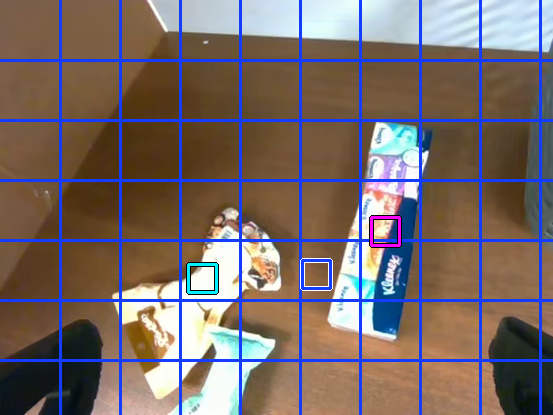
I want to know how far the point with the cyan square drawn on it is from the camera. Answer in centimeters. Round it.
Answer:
49 centimeters, roughly.
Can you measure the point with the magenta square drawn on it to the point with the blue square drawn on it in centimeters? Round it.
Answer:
Estimated: 11 centimeters.
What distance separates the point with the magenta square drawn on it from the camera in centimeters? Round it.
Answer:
That's 42 centimeters.
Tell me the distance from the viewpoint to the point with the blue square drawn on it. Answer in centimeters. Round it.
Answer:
I'd say 48 centimeters.
